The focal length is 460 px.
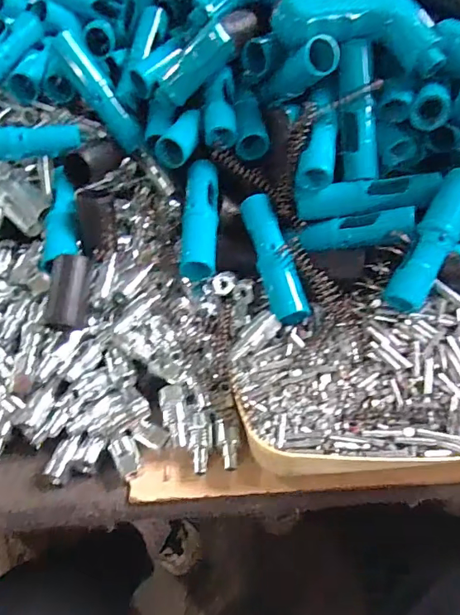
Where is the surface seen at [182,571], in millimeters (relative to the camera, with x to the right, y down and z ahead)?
(-91, 502, 854)

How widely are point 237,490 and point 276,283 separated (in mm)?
175

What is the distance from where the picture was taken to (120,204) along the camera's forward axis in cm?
47.1

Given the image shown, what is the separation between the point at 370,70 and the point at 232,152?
0.477ft

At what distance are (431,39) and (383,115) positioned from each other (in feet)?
0.218

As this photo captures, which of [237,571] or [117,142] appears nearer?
[117,142]

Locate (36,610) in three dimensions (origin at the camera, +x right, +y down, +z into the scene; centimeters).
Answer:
(-18.7, 29.3, 42.6)

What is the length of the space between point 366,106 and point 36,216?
34.0 centimetres

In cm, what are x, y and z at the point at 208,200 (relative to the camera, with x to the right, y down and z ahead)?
(-2.1, -10.0, 44.1)

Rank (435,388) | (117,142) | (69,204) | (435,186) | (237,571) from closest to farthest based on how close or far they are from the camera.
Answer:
(435,388), (435,186), (69,204), (117,142), (237,571)

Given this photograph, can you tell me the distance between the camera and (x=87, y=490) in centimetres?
37.2

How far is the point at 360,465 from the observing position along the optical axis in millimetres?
345

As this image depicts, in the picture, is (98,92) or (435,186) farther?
(98,92)

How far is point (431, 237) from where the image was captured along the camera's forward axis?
1.238 ft

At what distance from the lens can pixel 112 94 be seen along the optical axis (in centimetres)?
48.6

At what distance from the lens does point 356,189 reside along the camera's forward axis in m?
0.423

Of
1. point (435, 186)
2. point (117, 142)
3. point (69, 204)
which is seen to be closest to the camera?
point (435, 186)

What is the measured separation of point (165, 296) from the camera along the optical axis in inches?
16.61

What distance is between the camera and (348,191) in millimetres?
423

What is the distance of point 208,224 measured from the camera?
16.93 inches

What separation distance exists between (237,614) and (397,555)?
1.447ft

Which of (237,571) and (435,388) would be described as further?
(237,571)

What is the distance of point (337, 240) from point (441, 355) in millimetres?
133
